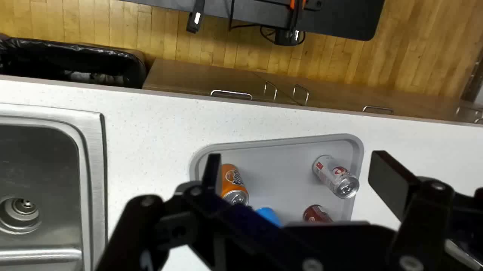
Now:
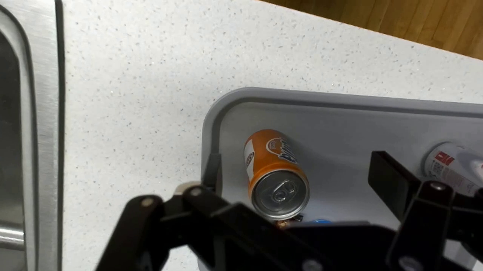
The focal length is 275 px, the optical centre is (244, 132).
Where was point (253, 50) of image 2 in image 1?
[212, 125]
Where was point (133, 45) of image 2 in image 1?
[145, 132]
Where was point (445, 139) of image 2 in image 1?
[321, 155]
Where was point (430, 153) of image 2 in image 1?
[315, 162]
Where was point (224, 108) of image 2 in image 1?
[200, 158]
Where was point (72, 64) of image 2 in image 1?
[111, 147]
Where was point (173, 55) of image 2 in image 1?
[168, 133]
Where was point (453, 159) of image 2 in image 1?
[322, 165]
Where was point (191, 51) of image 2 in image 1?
[178, 130]
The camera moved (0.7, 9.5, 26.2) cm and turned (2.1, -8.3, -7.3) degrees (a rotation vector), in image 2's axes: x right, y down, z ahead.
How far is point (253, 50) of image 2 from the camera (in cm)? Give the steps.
Match in image 1: (212, 125)
Lens distortion: small
Corrected for the turn = (212, 125) rotated by (-2.1, 8.3, 7.3) degrees = (252, 134)
Parallax in y = 134 - 50 = 84 px
Pixels from centre = 134 - 132 = 2 px
Depth = (focal length * move down - pixels from centre * move ahead) / parallax = (275 * 9.5 - 2 * 26.2) / 84 = (2612.5 - 52.4) / 84 = 2560.1 / 84 = 30.5 cm
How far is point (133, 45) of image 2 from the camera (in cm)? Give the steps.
Match in image 1: (145, 132)
Lens distortion: small
Corrected for the turn = (145, 132) rotated by (-2.1, 8.3, 7.3) degrees = (188, 132)
Parallax in y = 132 - 45 = 87 px
Pixels from centre = 132 - 132 = 0 px
Depth = (focal length * move down - pixels from centre * move ahead) / parallax = (275 * 9.5 - 0 * 26.2) / 87 = (2612.5 - 0) / 87 = 2612.5 / 87 = 30.0 cm
